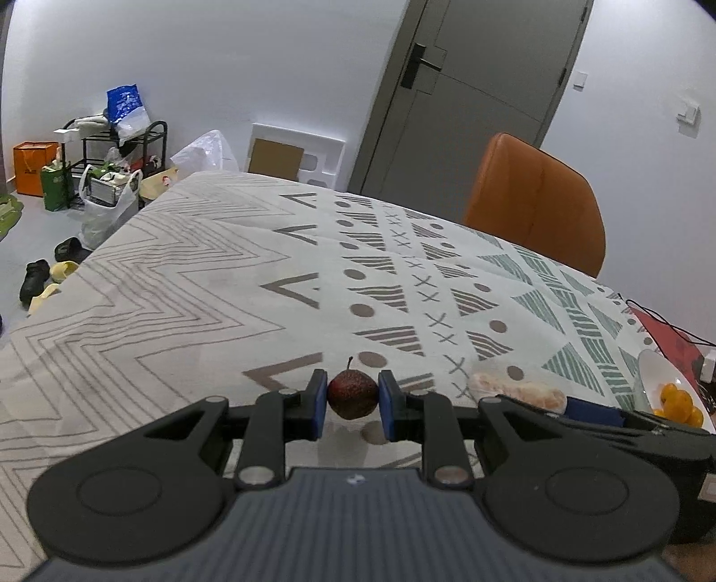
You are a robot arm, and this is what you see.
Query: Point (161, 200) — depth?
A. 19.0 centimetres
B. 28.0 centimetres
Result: B
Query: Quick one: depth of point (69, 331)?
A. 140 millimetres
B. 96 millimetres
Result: A
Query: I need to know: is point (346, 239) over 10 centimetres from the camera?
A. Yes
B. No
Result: A
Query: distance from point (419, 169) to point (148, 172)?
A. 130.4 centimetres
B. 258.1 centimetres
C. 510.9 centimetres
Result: A
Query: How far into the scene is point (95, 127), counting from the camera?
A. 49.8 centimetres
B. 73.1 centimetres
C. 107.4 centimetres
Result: C
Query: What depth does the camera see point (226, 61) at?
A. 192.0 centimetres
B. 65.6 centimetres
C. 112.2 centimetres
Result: C
